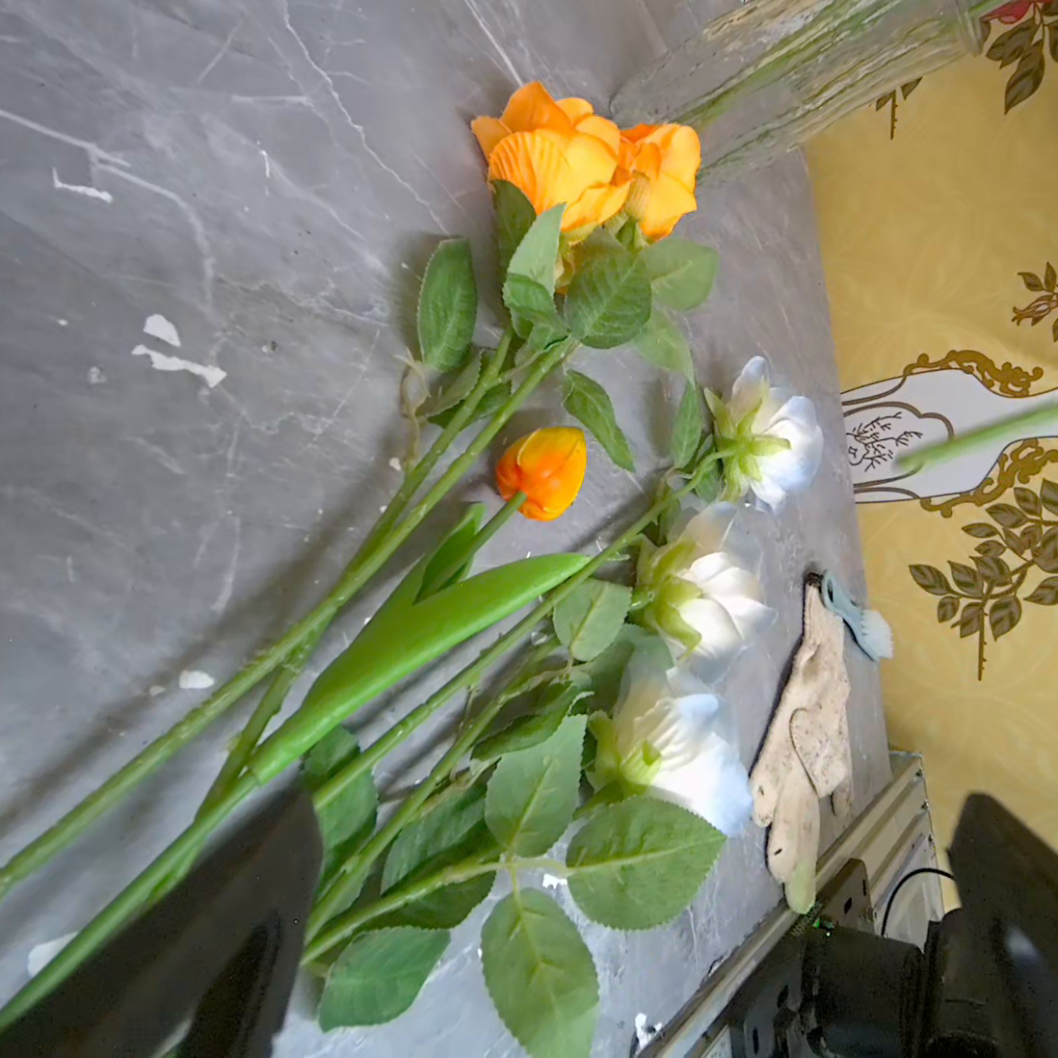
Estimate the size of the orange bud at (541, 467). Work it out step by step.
Real span ≈ 3.6 cm
Edges: (541, 429), (541, 520)
Span in pixels = 520 − 429 = 91 px
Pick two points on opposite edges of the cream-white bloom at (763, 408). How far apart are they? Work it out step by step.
Real span ≈ 9.4 cm
Edges: (755, 357), (780, 503)
Span in pixels = √((780 − 755)² + (503 − 357)²) = 148 px
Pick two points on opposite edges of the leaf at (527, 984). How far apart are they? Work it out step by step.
Real span ≈ 3.2 cm
Edges: (493, 1001), (590, 955)
Span in pixels = √((590 − 493)² + (1001 − 955)²) = 107 px
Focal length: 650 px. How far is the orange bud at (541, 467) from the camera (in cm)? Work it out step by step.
Distance from the camera = focal length × real span / span in pixels = 650 × 3.6 / 91 = 25.7 cm
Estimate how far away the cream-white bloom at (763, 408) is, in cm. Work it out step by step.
Distance from the camera = focal length × real span / span in pixels = 650 × 9.4 / 148 = 41.3 cm
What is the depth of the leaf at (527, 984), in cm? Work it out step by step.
Distance from the camera = focal length × real span / span in pixels = 650 × 3.2 / 107 = 19.4 cm
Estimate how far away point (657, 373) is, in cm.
40.1
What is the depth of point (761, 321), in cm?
53.9
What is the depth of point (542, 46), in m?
0.360
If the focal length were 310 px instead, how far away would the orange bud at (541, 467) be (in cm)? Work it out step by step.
Distance from the camera = focal length × real span / span in pixels = 310 × 3.6 / 91 = 12.3 cm
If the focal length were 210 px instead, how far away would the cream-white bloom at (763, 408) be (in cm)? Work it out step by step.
Distance from the camera = focal length × real span / span in pixels = 210 × 9.4 / 148 = 13.3 cm
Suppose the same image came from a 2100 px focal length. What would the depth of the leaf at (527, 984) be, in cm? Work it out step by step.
Distance from the camera = focal length × real span / span in pixels = 2100 × 3.2 / 107 = 62.8 cm
